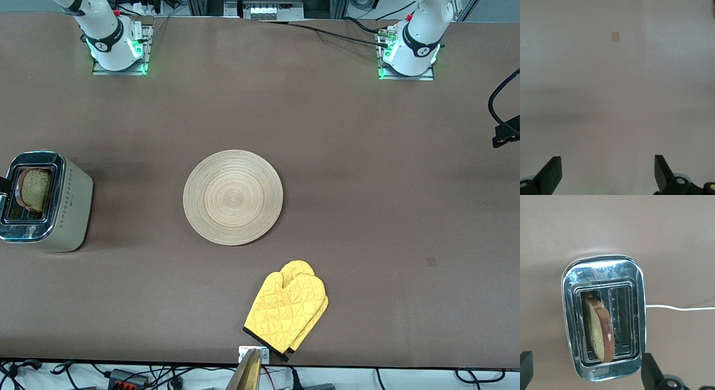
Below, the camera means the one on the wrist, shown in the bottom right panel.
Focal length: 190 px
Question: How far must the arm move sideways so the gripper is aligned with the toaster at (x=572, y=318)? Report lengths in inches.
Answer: Left: 1.6 inches.

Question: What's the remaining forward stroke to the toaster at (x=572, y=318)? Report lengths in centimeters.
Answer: ~17.7 centimeters.

